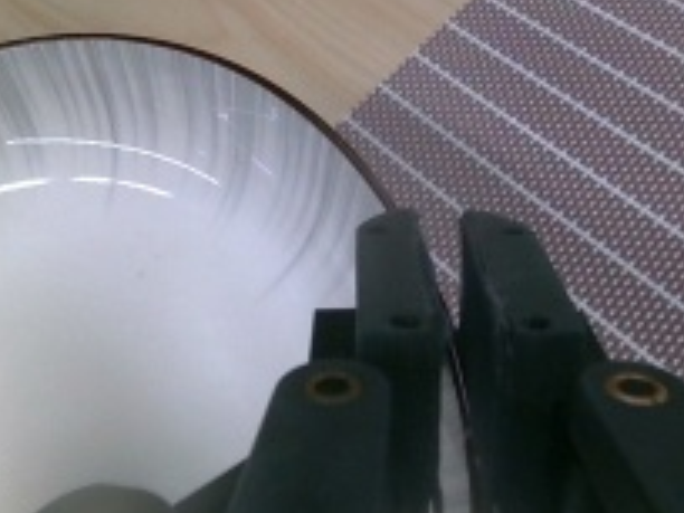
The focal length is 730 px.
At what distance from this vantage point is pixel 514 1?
0.621 ft

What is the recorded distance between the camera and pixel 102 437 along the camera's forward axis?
16.4 cm

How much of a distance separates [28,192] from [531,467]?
13.7cm

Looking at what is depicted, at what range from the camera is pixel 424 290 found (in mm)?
85

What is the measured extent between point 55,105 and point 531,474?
0.134m

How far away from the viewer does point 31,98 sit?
0.165 metres

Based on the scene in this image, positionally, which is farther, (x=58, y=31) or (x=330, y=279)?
(x=58, y=31)

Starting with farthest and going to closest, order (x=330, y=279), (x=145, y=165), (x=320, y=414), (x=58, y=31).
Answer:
(x=58, y=31), (x=145, y=165), (x=330, y=279), (x=320, y=414)

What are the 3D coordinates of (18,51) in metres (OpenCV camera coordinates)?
(-0.071, -0.045, 0.161)

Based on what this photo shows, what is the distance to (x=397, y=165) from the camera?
17.9 centimetres

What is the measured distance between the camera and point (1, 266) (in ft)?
0.573

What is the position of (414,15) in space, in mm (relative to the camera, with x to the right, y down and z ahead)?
(20, -67, 197)

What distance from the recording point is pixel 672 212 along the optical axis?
154 mm

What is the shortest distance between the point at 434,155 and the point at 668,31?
0.214 feet

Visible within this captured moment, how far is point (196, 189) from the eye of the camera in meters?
0.161

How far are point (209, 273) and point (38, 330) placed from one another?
0.045 meters

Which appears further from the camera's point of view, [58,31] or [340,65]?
[58,31]

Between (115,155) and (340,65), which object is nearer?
(115,155)

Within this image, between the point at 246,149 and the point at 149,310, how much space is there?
4.4cm

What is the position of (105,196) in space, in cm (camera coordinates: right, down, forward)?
(-5.4, -1.4, 16.9)

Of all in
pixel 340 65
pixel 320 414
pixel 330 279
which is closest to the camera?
pixel 320 414

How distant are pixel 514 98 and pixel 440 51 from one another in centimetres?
2.6

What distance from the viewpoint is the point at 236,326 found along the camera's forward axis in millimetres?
156
